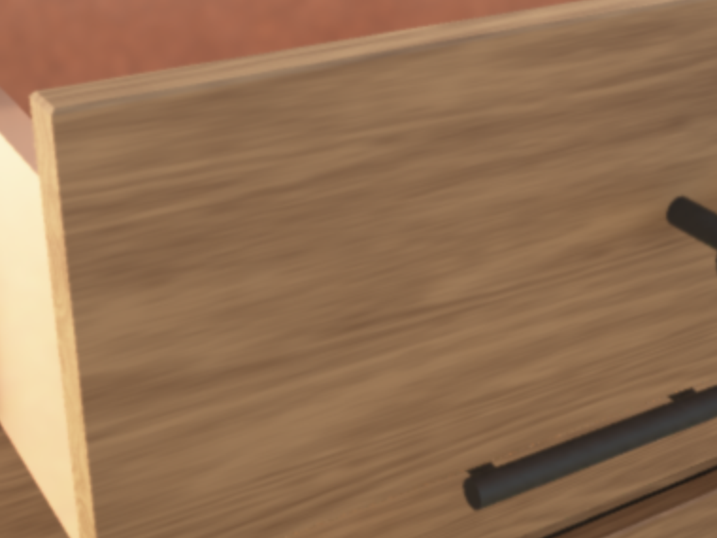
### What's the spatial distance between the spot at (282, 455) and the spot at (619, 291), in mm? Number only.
93

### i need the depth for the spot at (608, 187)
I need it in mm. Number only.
319

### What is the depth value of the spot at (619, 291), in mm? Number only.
335

